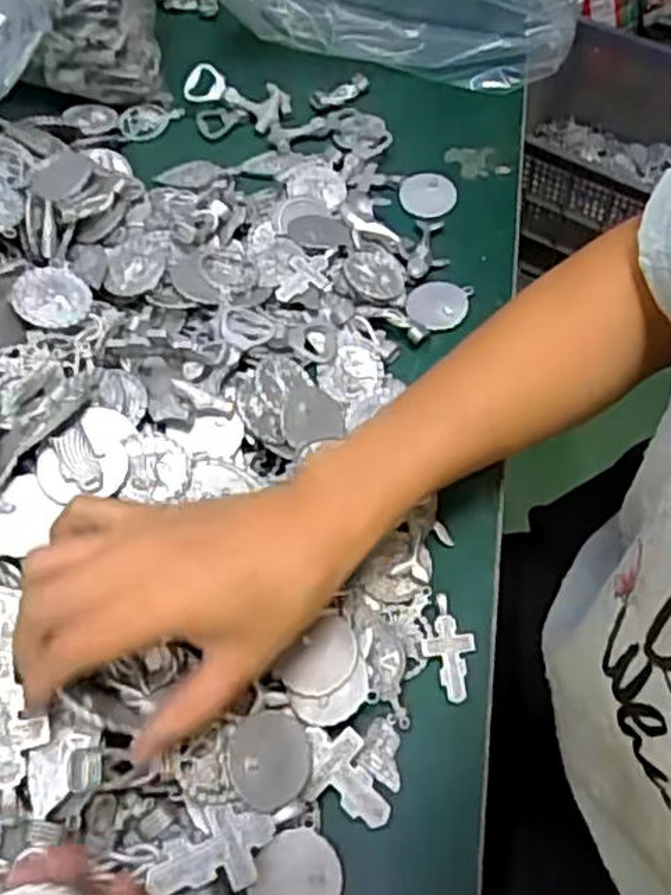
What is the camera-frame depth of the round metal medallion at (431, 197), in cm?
55.0
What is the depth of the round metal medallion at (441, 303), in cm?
49.9
